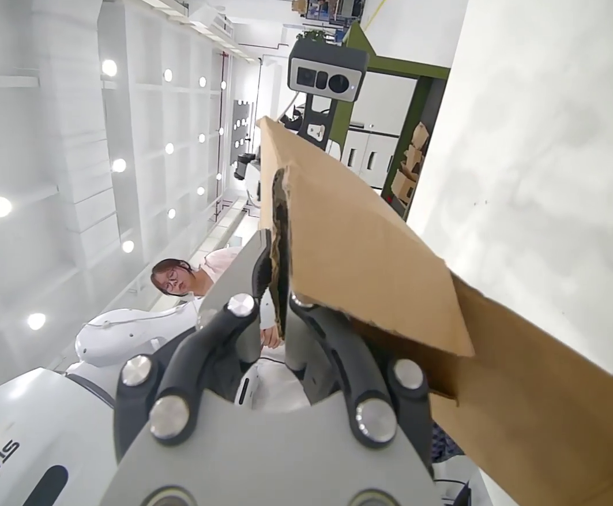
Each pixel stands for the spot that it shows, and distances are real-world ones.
d(the spot at (234, 126), the spot at (92, 101)) ... 3.6 metres.
camera depth of the spot at (393, 98) ... 1.4 metres.
nearer to lens (the spot at (92, 101) / the spot at (234, 126)) ... The spot at (92, 101).
the spot at (40, 32) observed depth ... 2.7 metres.
point-to-point distance the spot at (253, 472)–the spot at (40, 194) ... 4.8 metres.
